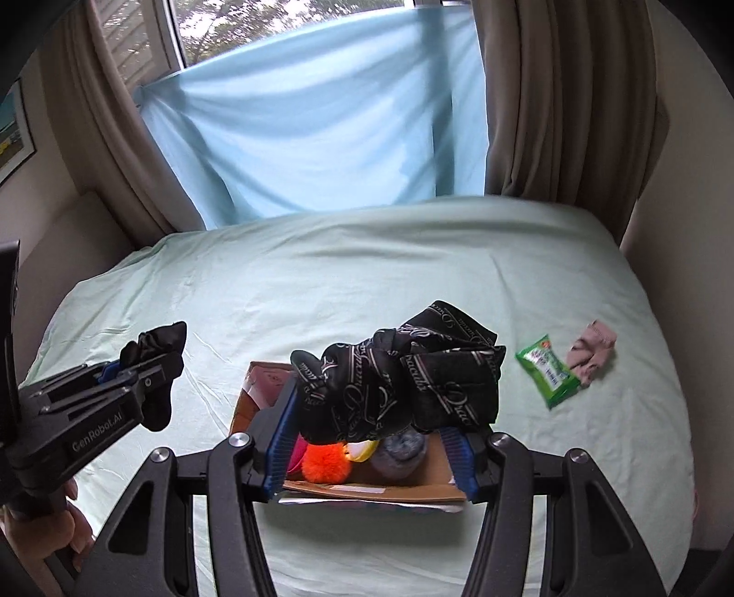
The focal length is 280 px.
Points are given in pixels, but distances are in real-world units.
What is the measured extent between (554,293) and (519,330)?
12.9cm

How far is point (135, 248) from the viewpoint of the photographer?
35.95 inches

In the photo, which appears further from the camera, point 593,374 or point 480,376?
point 593,374

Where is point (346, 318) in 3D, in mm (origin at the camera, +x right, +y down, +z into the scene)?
(-39, 12, 519)

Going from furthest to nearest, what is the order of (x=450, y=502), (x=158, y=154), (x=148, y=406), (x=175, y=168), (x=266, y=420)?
(x=175, y=168), (x=158, y=154), (x=450, y=502), (x=148, y=406), (x=266, y=420)

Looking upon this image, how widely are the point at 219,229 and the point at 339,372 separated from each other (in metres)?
0.914

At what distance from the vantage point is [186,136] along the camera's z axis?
0.751 meters

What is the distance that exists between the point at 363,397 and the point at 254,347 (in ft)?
1.524

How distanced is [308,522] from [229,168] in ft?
3.565

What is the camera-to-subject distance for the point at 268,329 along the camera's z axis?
1.751ft

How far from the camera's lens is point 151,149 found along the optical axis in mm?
666

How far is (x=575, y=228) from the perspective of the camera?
21.14 inches

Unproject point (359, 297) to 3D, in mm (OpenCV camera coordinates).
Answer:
(-15, -28, 546)

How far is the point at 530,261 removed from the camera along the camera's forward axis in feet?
1.718

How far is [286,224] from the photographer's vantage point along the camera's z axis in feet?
2.407

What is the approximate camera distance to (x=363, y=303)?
1.752ft

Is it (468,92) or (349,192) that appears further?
(349,192)

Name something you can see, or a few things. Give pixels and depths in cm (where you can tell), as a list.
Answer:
- window (285, 27)
- blue cloth (320, 128): 74.1 cm
